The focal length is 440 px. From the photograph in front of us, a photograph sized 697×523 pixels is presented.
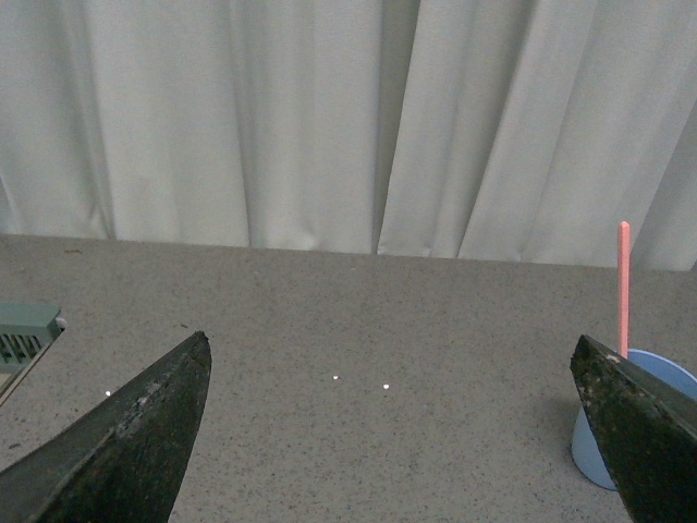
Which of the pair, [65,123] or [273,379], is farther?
[65,123]

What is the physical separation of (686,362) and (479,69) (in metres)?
0.429

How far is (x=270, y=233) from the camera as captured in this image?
26.35 inches

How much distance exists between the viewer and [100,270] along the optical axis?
23.38 inches

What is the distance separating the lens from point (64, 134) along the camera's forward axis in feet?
1.935

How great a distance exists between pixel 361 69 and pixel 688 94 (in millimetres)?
412

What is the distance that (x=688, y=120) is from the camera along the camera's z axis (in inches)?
22.73

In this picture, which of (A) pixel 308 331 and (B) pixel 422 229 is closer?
(A) pixel 308 331

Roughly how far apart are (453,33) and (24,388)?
0.589m

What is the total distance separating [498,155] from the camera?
1.865 feet

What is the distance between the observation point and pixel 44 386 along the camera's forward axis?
1.399 ft

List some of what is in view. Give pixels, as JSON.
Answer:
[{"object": "cup", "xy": [586, 445]}]

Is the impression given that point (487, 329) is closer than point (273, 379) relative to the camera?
No

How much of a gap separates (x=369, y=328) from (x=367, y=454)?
16.9 cm

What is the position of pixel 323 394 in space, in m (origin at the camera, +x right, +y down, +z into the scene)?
(-0.024, 0.127, 0.436)

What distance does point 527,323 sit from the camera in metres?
0.552

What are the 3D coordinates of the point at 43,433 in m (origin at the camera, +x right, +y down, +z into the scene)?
(-0.271, 0.146, 0.382)

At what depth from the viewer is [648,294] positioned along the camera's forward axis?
62.3 centimetres
